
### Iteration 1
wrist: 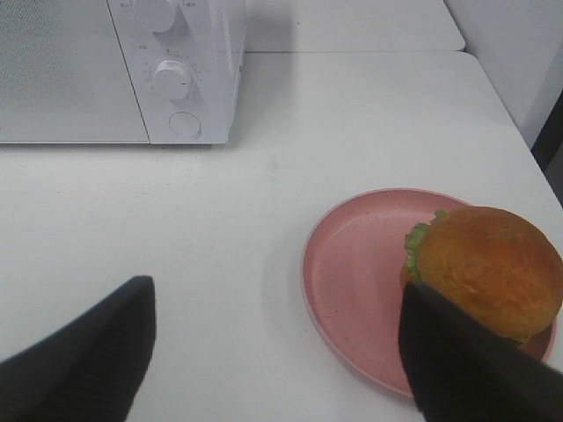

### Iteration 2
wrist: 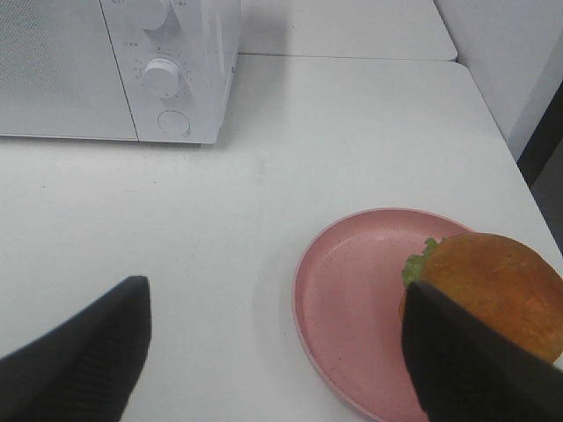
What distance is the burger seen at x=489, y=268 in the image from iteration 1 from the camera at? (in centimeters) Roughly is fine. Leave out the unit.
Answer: 28
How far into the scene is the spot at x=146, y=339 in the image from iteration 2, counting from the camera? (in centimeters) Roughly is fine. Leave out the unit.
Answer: 11
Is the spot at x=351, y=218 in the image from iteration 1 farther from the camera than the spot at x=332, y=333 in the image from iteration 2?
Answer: yes
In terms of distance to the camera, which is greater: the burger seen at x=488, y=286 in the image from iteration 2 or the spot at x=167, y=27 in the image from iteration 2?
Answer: spot at x=167, y=27 in the image from iteration 2
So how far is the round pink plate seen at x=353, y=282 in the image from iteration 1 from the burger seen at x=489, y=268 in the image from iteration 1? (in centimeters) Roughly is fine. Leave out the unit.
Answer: 14
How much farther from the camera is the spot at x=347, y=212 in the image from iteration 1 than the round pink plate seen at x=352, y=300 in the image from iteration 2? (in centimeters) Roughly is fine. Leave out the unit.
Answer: 6
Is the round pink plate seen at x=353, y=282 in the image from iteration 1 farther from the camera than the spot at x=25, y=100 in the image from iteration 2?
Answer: no
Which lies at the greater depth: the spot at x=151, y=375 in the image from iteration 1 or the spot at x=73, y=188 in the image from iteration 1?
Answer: spot at x=73, y=188 in the image from iteration 1
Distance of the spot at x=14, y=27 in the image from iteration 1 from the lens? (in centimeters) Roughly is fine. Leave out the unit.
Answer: 41
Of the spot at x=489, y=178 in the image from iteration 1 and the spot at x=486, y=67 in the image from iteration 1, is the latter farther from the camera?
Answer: yes
